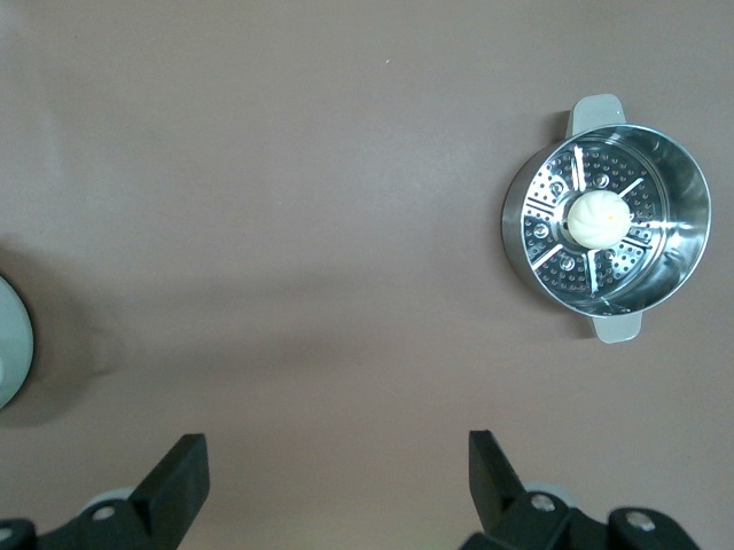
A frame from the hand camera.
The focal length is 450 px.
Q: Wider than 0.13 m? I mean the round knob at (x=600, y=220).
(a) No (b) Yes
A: (a) No
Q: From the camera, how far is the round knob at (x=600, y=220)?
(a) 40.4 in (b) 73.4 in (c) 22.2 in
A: (c) 22.2 in
